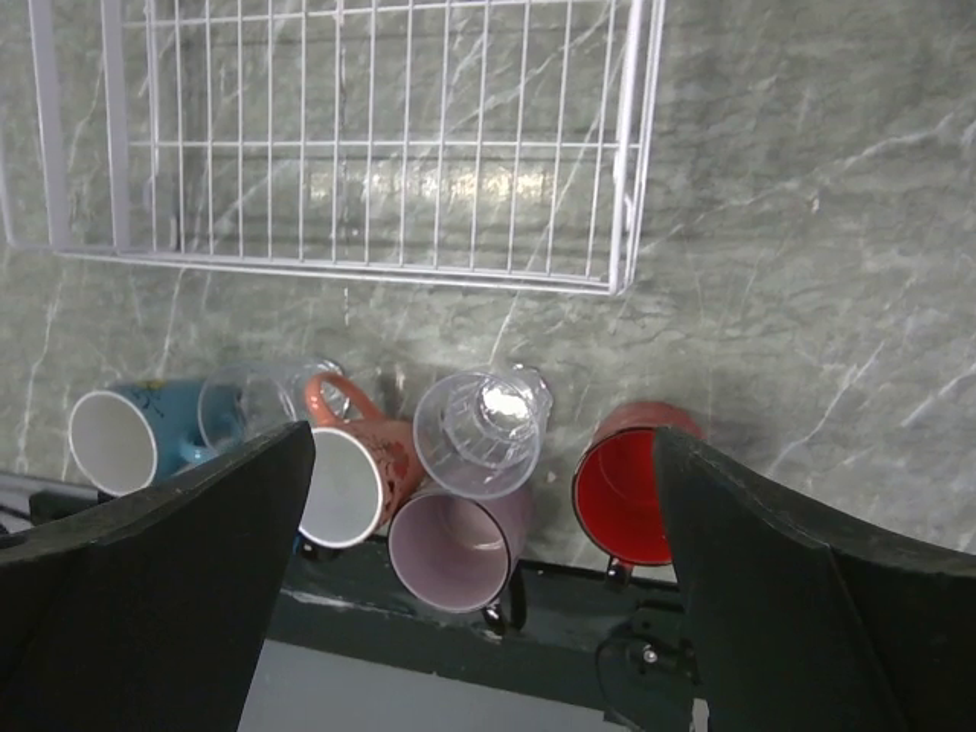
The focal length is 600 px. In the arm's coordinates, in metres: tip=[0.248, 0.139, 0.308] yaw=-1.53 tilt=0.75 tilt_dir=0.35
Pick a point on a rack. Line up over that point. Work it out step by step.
Rack: pixel (391, 141)
Where the gripper would land: (613, 321)
Offset right in the picture ≈ -0.169 m
Offset up in the picture ≈ 0.133 m
Picture right, in the arm's axes = (cos(yaw), sin(yaw)) = (cos(-1.53), sin(-1.53)) = (0.041, -0.999)
Picture up, in the arm's axes = (-sin(yaw), cos(yaw)) = (0.999, 0.041)
Move = offset right × picture right + offset up × picture up = -0.169 × (0.041, -0.999) + 0.133 × (0.999, 0.041) = (0.126, 0.174) m
Target = tip + move = (0.248, 0.139) + (0.126, 0.174) = (0.374, 0.313) m
Length of the move = √(0.126² + 0.174²) = 0.215 m
Lined up before the move (within 0.02 m)? 0.215 ≥ 0.02, so no
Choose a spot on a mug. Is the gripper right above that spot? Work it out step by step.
Mug: pixel (368, 471)
Where the gripper would land: (613, 321)
Offset right in the picture ≈ -0.146 m
Offset up in the picture ≈ -0.093 m
Picture right, in the arm's axes = (cos(yaw), sin(yaw)) = (cos(-1.53), sin(-1.53)) = (0.041, -0.999)
Picture up, in the arm's axes = (-sin(yaw), cos(yaw)) = (0.999, 0.041)
Move = offset right × picture right + offset up × picture up = -0.146 × (0.041, -0.999) + (-0.093) × (0.999, 0.041) = (-0.099, 0.142) m
Target = tip + move = (0.248, 0.139) + (-0.099, 0.142) = (0.149, 0.281) m
Length of the move = √((-0.099)² + 0.142²) = 0.173 m
Lined up (within 0.02 m)? 0.173 ≥ 0.02, so no
